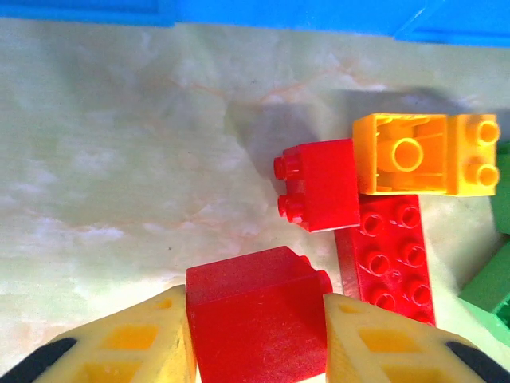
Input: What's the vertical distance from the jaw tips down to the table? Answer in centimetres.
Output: Approximately 4.4 centimeters
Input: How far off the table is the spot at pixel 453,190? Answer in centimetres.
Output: Approximately 2.7 centimeters
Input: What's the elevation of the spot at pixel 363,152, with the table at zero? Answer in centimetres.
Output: Approximately 1.7 centimeters
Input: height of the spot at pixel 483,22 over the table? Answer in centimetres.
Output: Approximately 3.4 centimeters
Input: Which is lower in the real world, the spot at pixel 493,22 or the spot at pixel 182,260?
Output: The spot at pixel 182,260
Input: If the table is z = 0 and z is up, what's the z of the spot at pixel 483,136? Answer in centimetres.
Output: Approximately 3.0 centimeters
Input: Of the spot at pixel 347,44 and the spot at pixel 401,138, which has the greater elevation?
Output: The spot at pixel 401,138
